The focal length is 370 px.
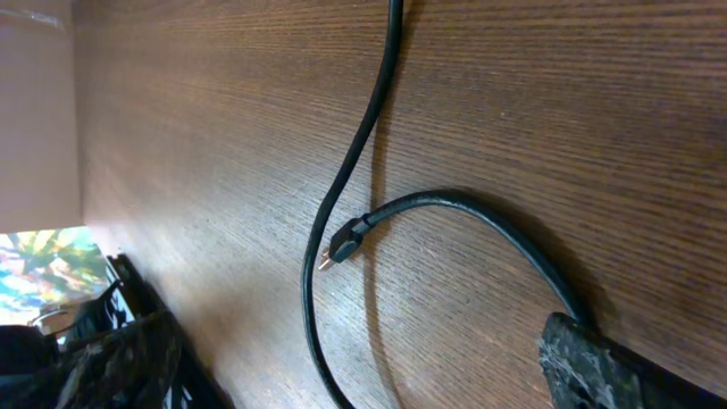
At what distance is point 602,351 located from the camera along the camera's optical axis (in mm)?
73

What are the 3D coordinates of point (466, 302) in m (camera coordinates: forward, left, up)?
(0.143, -0.041, -0.039)

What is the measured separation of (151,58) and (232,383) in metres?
0.336

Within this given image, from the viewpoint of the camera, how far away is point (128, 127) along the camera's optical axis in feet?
1.546

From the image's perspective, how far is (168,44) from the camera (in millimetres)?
351

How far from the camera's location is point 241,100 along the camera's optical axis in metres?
0.258

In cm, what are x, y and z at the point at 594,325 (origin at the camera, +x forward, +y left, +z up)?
(11.2, -7.2, -3.8)

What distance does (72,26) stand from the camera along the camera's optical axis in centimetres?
70.9

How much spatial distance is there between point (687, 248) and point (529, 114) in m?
0.057

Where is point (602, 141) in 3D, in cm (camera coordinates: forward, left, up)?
(10.7, -7.1, 1.8)

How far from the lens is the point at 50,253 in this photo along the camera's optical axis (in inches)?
85.14

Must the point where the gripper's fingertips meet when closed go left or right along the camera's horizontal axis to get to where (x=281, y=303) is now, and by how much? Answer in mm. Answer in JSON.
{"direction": "left", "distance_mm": 51}

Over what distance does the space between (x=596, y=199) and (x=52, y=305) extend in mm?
2927

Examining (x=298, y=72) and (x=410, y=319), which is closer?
(x=410, y=319)

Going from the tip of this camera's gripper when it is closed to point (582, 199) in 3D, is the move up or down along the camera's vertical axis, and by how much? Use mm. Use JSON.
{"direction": "up", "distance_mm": 36}

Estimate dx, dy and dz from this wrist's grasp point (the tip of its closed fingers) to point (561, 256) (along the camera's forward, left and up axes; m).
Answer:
(0.023, -0.065, 0.018)

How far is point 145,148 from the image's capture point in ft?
1.398

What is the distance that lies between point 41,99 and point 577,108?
924 millimetres

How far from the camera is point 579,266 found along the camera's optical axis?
11.4cm

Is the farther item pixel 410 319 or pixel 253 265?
pixel 253 265

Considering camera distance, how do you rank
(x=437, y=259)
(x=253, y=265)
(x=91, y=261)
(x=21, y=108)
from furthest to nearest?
(x=91, y=261) > (x=21, y=108) > (x=253, y=265) > (x=437, y=259)

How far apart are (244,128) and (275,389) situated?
182 millimetres

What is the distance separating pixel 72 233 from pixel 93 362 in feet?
8.943

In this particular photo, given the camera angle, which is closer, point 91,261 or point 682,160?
point 682,160

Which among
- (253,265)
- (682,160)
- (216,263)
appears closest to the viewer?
(682,160)

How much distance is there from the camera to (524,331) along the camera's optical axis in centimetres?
12.8

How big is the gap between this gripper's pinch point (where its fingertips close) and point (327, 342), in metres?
0.123
